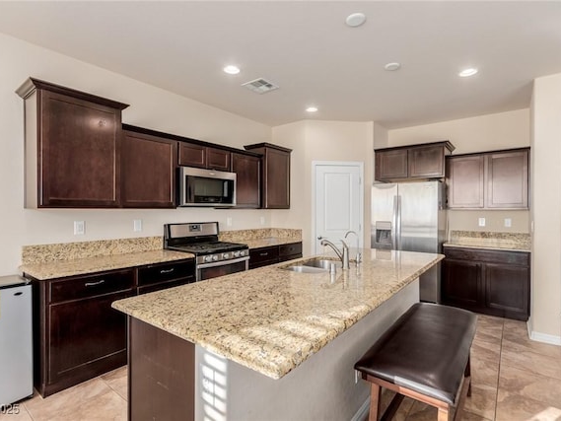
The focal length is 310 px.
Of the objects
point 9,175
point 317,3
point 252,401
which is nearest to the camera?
point 252,401

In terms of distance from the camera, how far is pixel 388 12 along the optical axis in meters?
2.17

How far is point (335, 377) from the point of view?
1.73 m

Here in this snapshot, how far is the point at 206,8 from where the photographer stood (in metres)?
2.13

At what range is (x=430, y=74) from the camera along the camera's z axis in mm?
3161

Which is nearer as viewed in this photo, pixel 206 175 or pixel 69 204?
pixel 69 204

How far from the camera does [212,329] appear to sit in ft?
3.67

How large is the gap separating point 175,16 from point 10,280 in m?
2.27

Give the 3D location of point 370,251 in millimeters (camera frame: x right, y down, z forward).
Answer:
(912, 422, 3147)

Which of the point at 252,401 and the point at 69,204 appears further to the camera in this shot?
the point at 69,204

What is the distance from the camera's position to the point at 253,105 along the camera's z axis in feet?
13.5

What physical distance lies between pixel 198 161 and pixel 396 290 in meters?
2.66

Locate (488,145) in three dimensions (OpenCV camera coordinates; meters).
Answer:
(3.03, -0.95, 4.52)

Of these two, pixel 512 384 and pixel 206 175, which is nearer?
pixel 512 384

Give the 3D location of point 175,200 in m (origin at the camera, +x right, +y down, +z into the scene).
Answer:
(-1.14, -0.11, 3.37)

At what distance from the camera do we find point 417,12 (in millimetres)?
2173

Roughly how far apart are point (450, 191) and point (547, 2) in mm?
2748

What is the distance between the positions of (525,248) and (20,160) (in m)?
5.67

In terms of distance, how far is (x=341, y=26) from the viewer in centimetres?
234

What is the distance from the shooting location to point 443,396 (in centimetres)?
134

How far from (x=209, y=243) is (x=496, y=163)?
155 inches

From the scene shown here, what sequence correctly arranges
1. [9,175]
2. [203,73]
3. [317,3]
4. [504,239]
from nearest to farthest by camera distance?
[317,3] → [9,175] → [203,73] → [504,239]

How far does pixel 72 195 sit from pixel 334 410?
2.46 metres
